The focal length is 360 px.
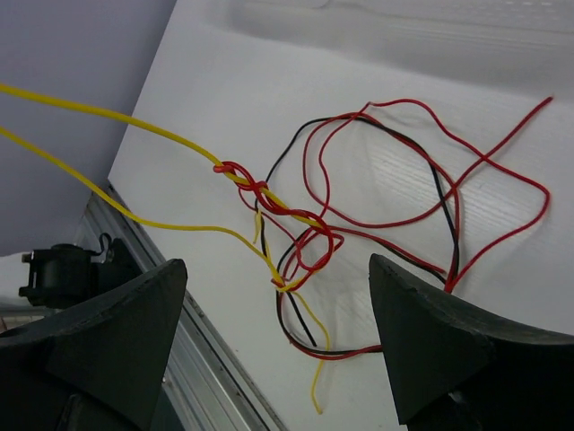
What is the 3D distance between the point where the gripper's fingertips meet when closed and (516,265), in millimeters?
189

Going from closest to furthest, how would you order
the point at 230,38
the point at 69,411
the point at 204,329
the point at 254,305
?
the point at 69,411 < the point at 254,305 < the point at 204,329 < the point at 230,38

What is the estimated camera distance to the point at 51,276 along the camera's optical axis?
0.476 metres

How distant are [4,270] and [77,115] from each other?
13.86 inches

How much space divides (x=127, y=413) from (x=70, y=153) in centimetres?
75.4

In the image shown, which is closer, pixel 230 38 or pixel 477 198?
pixel 477 198

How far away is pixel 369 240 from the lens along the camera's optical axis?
322mm

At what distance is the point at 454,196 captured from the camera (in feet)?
0.901

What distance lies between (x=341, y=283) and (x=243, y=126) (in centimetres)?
25.0

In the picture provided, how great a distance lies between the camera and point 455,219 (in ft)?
0.896

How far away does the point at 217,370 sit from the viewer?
0.426 metres

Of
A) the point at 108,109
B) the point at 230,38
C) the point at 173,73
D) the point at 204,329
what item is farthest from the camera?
the point at 108,109

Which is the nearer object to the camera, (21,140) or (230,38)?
(230,38)

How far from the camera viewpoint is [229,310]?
1.405 ft

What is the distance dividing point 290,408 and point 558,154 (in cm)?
31.4

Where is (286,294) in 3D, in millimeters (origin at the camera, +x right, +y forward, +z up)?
(-2, 374, -81)

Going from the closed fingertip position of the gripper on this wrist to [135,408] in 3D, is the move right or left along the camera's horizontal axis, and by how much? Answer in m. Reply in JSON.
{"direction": "left", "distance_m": 0.038}

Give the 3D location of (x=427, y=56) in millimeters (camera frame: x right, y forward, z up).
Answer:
(123, 312, 144)

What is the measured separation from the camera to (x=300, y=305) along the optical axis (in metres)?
0.360

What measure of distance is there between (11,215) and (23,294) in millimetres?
334

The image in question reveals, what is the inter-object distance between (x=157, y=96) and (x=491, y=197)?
1.905ft

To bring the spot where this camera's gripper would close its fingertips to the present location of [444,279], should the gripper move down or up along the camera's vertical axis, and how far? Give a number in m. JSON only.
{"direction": "down", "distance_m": 0.028}

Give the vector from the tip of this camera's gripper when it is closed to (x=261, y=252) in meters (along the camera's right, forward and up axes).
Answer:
(-0.026, 0.255, -0.020)

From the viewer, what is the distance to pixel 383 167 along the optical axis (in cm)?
32.4

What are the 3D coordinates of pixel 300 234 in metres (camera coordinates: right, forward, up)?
(0.012, 0.375, -0.018)

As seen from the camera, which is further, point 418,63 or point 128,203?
point 128,203

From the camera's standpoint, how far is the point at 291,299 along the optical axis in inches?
14.46
